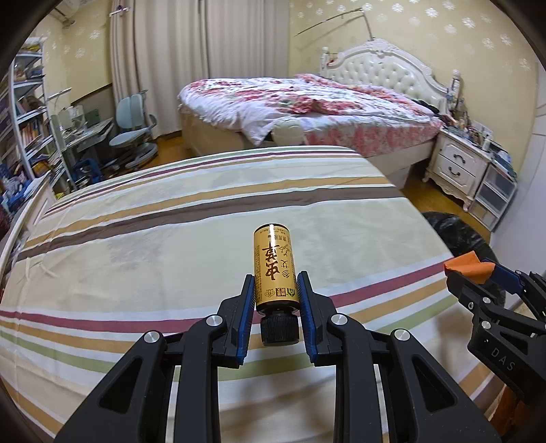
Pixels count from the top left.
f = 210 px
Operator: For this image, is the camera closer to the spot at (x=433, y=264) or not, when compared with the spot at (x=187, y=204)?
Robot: Yes
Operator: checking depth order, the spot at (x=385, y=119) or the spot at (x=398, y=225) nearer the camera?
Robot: The spot at (x=398, y=225), by the look of it.
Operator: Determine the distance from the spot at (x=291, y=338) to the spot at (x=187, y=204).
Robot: Roughly 223 mm.
